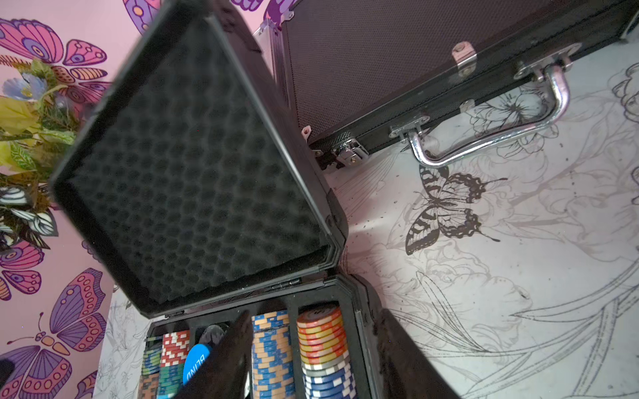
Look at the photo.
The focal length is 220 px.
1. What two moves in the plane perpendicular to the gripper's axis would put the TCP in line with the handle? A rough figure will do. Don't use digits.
One hundred sixty-four millimetres to the right and ninety millimetres up.
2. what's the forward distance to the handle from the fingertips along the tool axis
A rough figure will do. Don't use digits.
One hundred twelve millimetres.
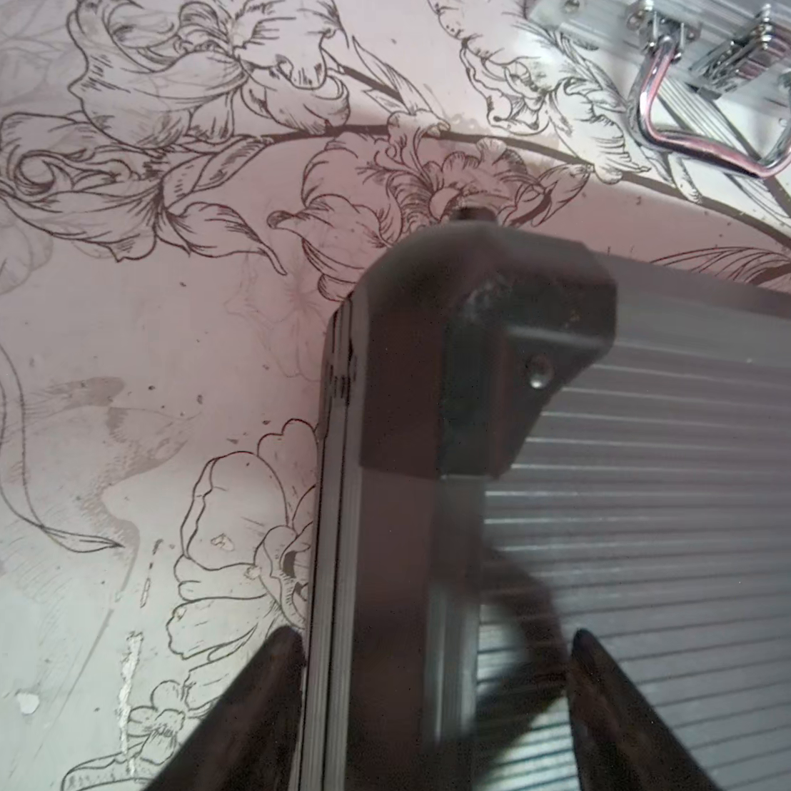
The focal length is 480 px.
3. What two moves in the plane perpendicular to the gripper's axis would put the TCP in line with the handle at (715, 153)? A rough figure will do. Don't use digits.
One hundred forty-three millimetres to the right and seventy-six millimetres up.
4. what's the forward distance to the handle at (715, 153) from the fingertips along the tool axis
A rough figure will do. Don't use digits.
Two hundred three millimetres.
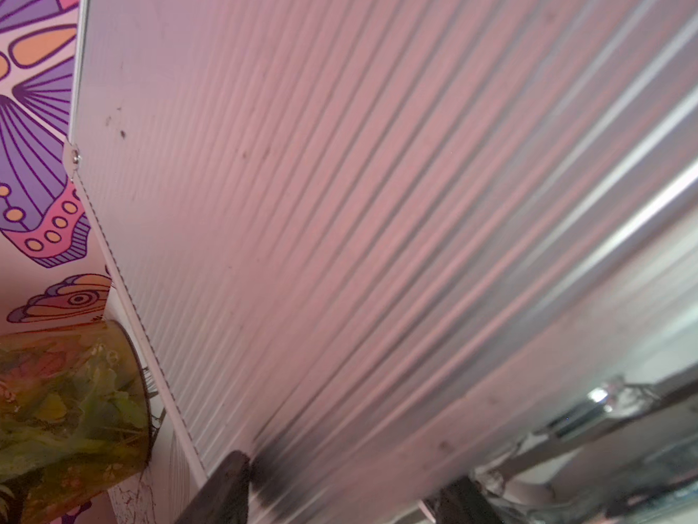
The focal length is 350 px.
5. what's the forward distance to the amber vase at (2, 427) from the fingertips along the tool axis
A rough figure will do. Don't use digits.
One hundred twenty-four millimetres.
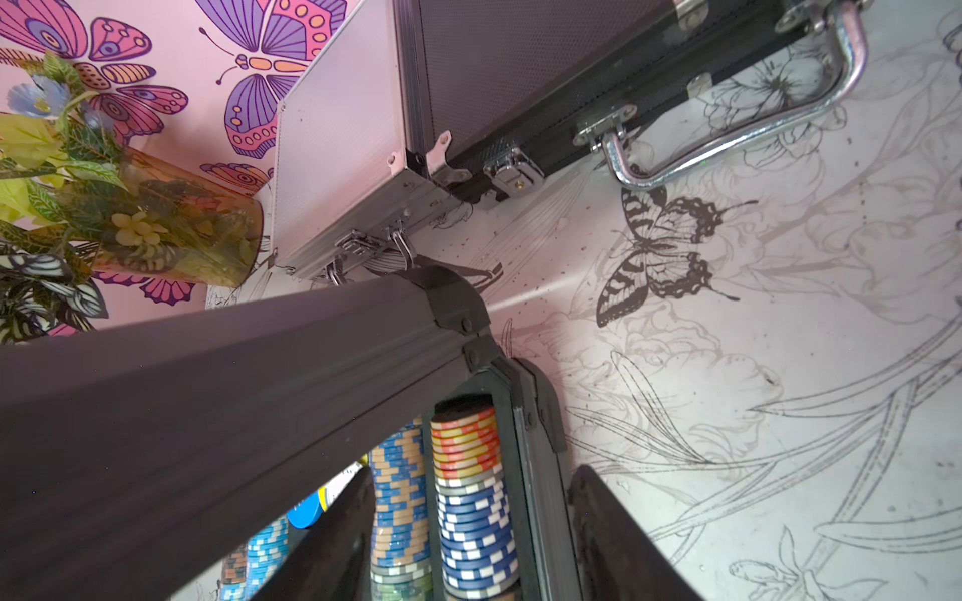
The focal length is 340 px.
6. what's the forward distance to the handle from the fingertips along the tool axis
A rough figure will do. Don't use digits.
One hundred ten millimetres.
